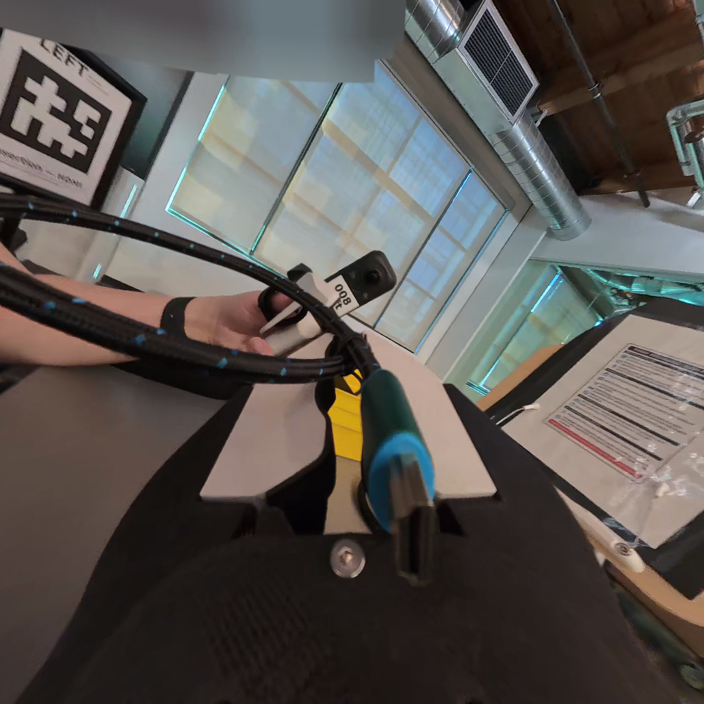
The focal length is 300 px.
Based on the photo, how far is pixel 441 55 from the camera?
2055 millimetres

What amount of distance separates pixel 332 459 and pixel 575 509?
40.5 centimetres

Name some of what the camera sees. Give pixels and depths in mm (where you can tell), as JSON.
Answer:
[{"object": "braided black cable", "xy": [183, 343]}, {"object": "HDMI plug", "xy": [396, 453], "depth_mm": 66}]

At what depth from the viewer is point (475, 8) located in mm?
1878

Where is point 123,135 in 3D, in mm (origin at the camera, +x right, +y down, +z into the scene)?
(-535, -508, 692)

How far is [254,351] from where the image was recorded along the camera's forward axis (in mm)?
262

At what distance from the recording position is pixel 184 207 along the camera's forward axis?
8.034ft

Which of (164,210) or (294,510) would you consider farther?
(164,210)

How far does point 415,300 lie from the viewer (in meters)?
3.585

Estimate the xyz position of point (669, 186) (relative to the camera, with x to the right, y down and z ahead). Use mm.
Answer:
(2790, -1452, 2596)

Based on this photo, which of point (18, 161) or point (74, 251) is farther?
point (74, 251)

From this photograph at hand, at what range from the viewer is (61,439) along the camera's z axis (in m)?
0.234

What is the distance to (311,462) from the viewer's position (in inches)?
2.79

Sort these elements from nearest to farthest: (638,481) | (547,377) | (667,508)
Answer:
(667,508)
(638,481)
(547,377)

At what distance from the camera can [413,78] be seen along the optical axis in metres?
2.643

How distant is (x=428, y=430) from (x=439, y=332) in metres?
3.887

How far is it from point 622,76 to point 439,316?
7.691 ft
